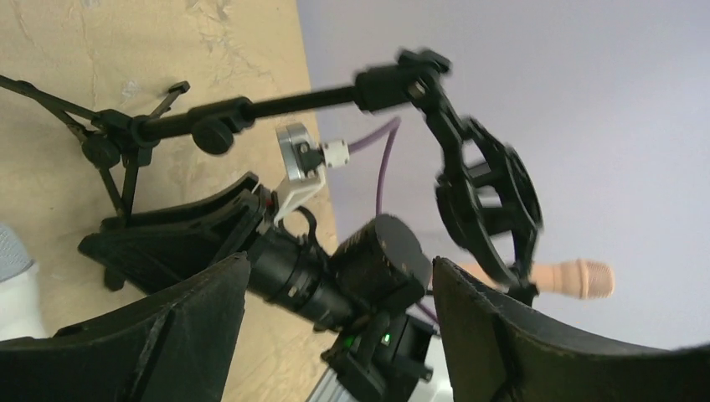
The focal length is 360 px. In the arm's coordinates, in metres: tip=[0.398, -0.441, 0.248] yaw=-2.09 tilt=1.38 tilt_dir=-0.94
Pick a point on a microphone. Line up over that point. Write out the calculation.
Microphone: pixel (578, 278)
Spot straight below the gripper: (32, 276)
Offset right in the image ≈ 0.372 m
Offset up in the image ≈ 0.011 m
Image right, in the arm's axes = (cos(yaw), sin(yaw)) = (cos(-2.09), sin(-2.09)) = (-0.496, -0.868)
Image up, in the arm's axes = (-sin(yaw), cos(yaw)) = (0.868, -0.496)
Move = offset right × image right + offset up × image up = 0.372 × (-0.496, -0.868) + 0.011 × (0.868, -0.496) = (-0.175, -0.328) m
Goal = tip + move = (0.398, -0.441) + (-0.175, -0.328) = (0.223, -0.769) m
Distance to move = √((-0.175)² + (-0.328)²) = 0.372 m
Lined up before moving (within 0.02 m)? 0.372 ≥ 0.02, so no
